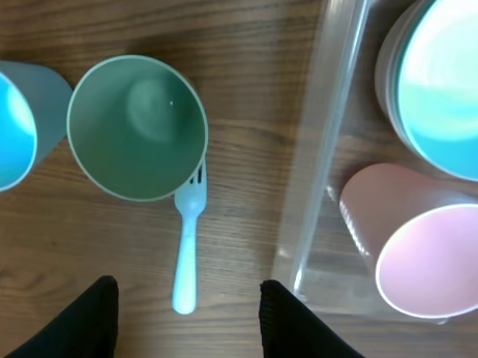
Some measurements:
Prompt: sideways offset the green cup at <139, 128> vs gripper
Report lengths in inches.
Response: Left 1.6 inches

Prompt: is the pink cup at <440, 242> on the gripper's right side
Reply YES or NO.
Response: YES

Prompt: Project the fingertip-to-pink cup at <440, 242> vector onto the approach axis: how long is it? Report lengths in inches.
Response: 4.0 inches

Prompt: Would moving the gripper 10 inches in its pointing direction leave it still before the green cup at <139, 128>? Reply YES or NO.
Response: NO

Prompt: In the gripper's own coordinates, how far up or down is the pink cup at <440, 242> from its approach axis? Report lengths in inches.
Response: Down 2.4 inches

